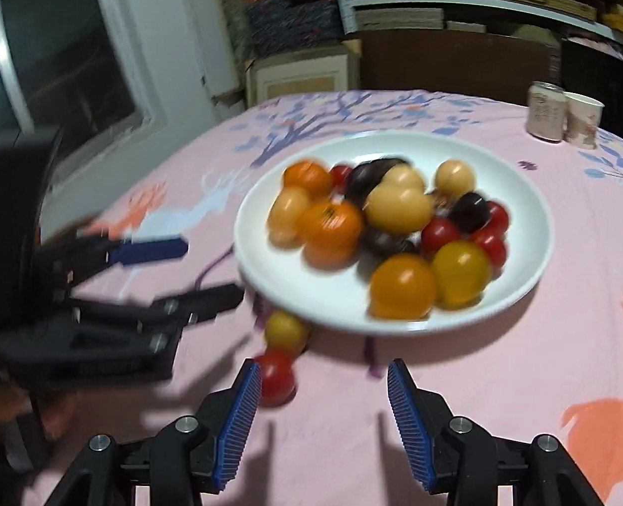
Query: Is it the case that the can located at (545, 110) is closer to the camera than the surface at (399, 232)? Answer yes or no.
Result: No
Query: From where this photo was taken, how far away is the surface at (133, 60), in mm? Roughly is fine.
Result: 1070
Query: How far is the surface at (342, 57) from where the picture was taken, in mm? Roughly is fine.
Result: 1204
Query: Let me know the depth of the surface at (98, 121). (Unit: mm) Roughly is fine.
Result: 1089
